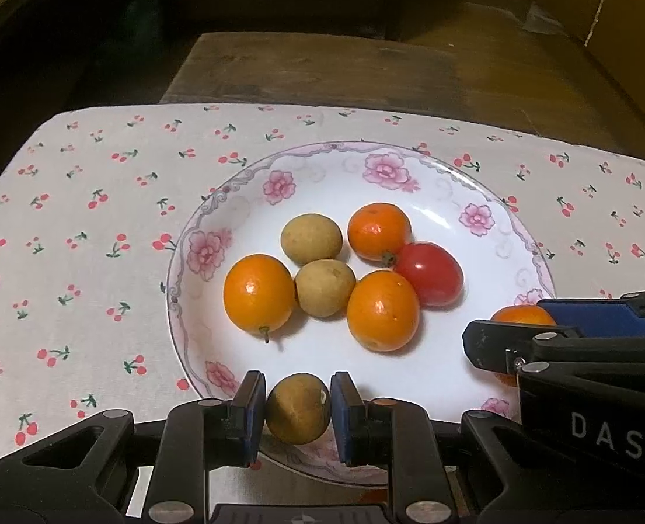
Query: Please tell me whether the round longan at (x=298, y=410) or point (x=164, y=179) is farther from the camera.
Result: Point (x=164, y=179).
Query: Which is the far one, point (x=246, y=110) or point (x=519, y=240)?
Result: Point (x=246, y=110).
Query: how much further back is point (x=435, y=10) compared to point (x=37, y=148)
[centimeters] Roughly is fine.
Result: About 82 cm.
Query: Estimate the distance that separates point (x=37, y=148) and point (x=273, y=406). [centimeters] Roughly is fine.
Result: About 30 cm.
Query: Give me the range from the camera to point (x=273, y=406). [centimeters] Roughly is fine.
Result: About 14 cm.
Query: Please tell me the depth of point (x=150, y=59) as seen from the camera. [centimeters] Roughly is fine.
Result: About 80 cm.
